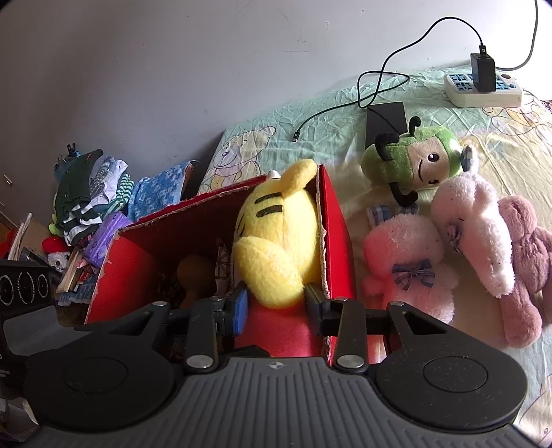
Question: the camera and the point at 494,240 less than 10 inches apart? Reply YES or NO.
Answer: YES.

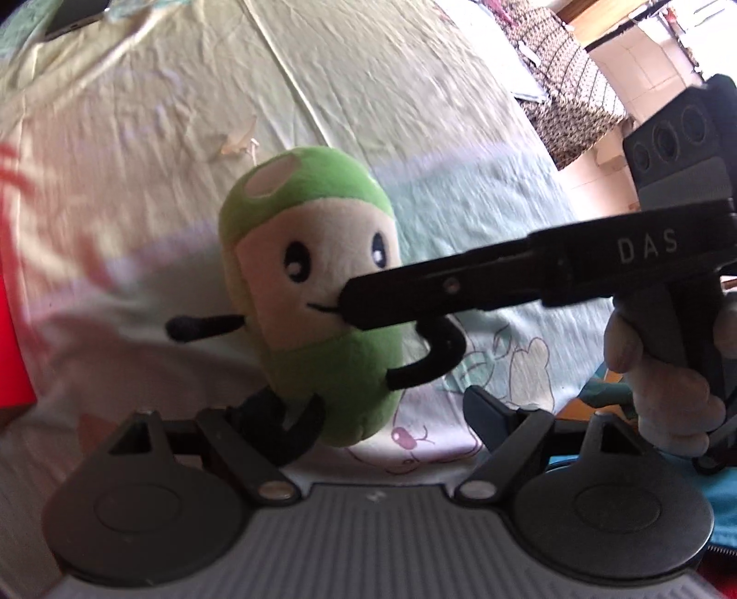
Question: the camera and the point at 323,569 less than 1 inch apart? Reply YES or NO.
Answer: NO.

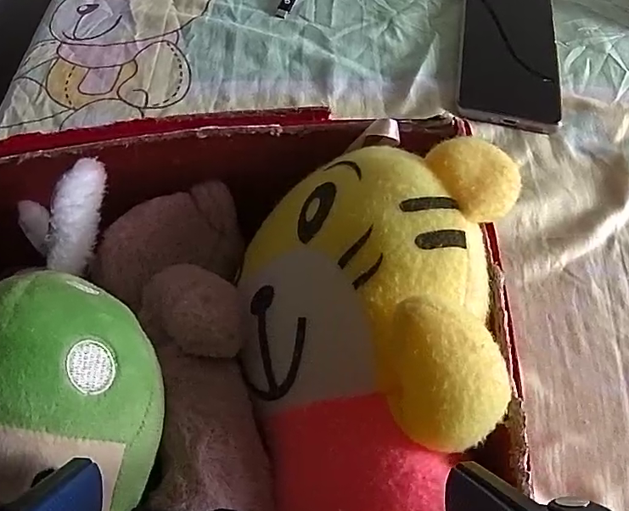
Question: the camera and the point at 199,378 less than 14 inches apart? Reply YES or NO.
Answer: YES.

